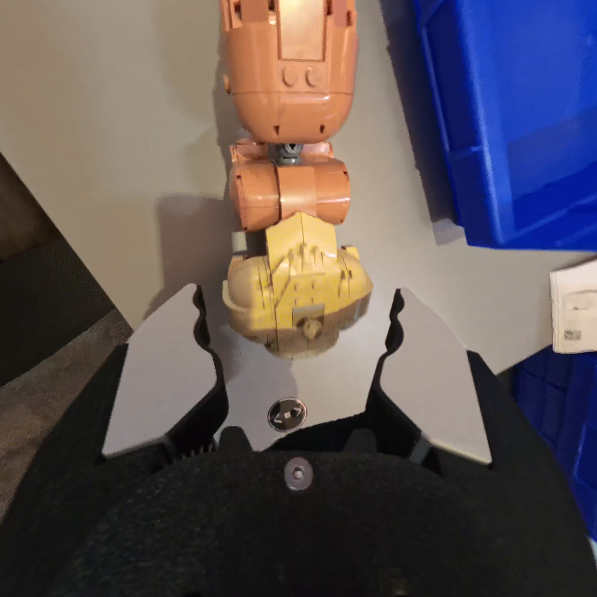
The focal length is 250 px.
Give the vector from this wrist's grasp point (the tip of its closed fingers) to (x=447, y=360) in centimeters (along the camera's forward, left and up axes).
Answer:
(-6.3, -4.9, -2.8)

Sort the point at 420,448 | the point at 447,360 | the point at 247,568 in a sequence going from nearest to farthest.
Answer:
the point at 247,568, the point at 420,448, the point at 447,360

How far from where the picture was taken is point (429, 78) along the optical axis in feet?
0.50

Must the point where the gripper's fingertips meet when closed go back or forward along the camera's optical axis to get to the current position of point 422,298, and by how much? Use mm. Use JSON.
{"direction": "forward", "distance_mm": 75}

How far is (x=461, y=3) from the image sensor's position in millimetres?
124

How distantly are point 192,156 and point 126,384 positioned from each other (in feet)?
0.49

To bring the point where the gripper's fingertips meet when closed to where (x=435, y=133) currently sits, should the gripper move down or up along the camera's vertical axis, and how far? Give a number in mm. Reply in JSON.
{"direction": "up", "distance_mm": 115}

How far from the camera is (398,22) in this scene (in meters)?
0.17

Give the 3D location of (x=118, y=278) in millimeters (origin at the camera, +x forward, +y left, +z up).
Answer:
(172, 123, 14)

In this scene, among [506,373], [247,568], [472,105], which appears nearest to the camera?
[247,568]

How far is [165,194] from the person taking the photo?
6.50 inches

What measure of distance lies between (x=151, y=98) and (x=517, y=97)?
260 mm

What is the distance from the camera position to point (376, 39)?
0.544ft

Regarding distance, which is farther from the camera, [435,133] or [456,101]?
[435,133]

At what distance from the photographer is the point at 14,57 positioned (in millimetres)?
136

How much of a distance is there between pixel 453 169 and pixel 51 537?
0.752ft

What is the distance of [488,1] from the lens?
170 millimetres

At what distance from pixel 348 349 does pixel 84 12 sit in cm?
27.0

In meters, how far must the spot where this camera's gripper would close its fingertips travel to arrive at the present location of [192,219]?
0.09

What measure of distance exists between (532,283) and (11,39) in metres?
0.41

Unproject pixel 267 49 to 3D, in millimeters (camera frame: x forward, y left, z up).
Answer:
(84, 10, 84)

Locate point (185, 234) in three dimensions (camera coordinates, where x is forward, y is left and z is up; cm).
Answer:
(17.3, 7.8, 4.4)

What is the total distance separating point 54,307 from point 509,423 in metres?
0.35

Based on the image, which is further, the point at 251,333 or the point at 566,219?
the point at 566,219

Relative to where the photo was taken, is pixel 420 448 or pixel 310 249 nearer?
pixel 420 448

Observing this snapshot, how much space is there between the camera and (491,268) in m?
0.23

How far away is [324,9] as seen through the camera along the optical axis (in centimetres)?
8.1
